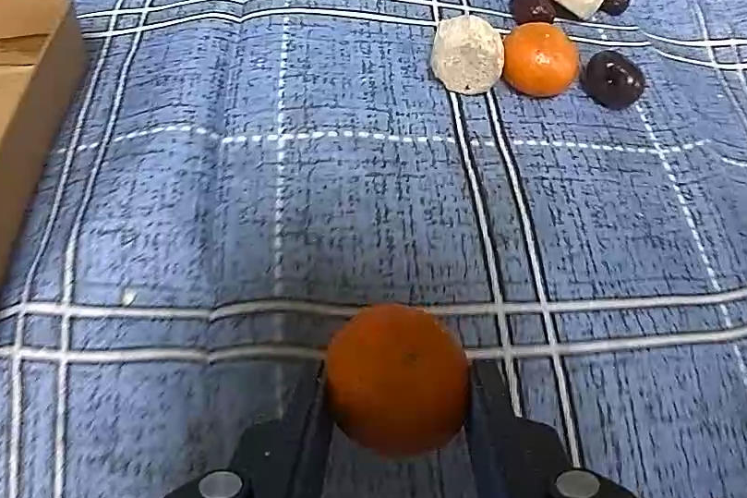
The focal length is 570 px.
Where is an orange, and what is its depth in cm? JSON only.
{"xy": [393, 366], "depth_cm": 10.8}
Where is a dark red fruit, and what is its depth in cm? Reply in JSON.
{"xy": [614, 82], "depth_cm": 22.6}
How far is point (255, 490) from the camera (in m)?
0.076
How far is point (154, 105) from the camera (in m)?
0.204
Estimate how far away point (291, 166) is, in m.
0.197
